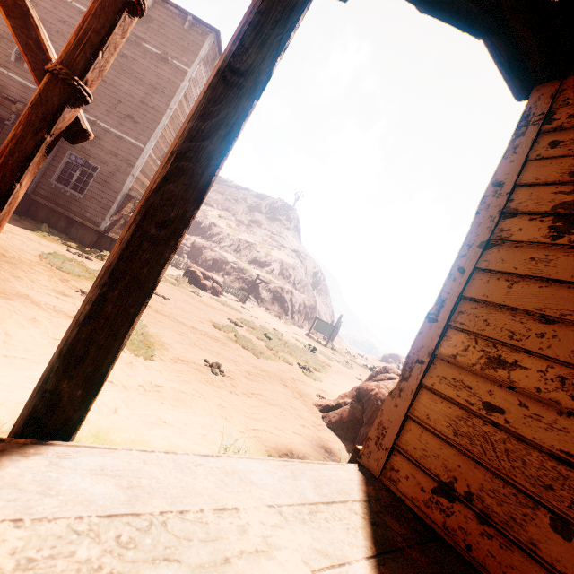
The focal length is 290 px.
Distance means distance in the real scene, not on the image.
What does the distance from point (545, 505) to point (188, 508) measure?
5.04ft

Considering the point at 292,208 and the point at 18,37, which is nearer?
the point at 18,37

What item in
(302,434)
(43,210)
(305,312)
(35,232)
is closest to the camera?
(302,434)

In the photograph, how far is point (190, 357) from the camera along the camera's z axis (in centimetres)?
562

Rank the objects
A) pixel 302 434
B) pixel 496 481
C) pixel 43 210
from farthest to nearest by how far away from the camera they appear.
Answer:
pixel 43 210, pixel 302 434, pixel 496 481

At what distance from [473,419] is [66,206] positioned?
1521cm

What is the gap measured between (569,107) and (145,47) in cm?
1618

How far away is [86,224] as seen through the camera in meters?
12.0

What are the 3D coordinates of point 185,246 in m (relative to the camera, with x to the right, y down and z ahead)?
(-10.81, -4.33, 30.48)

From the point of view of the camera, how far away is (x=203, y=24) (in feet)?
41.7

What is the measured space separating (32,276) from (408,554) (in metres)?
7.08

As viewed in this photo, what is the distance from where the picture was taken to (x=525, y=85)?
2117mm

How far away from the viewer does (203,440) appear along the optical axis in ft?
10.3

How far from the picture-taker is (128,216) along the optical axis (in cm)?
1224

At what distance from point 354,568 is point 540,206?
2.14 metres

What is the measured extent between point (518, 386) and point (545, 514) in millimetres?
547

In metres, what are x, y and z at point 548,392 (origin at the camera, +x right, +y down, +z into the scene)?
(1.30, 0.52, 1.42)

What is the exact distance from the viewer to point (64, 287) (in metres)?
5.89

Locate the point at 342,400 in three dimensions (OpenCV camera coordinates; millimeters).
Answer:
(1236, 2542, 6430)

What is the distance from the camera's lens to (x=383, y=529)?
4.21 feet

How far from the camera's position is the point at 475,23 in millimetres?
1663

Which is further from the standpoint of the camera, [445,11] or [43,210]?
[43,210]

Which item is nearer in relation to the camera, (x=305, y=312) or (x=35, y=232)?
(x=35, y=232)
